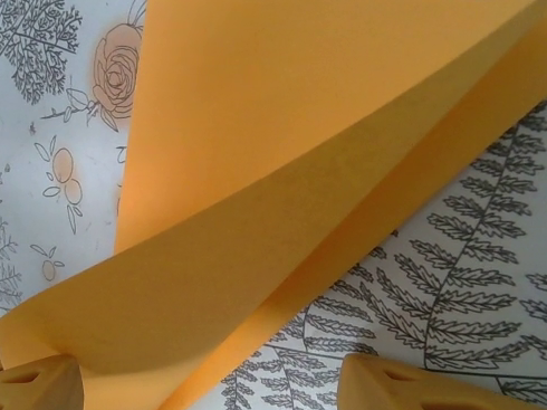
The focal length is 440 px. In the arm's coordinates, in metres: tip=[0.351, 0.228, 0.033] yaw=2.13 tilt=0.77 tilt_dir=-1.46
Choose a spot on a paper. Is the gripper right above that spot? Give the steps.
Paper: at (159, 305)
Where the gripper would land: (250, 353)
Gap right in the image ~ -0.006 m
Gap up in the image ~ 0.018 m
Image right, in the arm's axes = (cos(yaw), sin(yaw)) = (cos(2.13), sin(2.13)) = (-0.531, 0.848)
Image up, in the arm's axes = (-sin(yaw), cos(yaw)) = (-0.848, -0.531)
Move = gap right * image right + gap up * image up = -0.006 * (-0.531, 0.848) + 0.018 * (-0.848, -0.531) = (-0.012, -0.015) m
Target = tip + move = (0.351, 0.228) + (-0.012, -0.015) = (0.339, 0.213) m
Distance to move = sqrt((-0.012)**2 + (-0.015)**2) = 0.019 m
Lined up (within 0.02 m)? 0.019 < 0.02, so yes
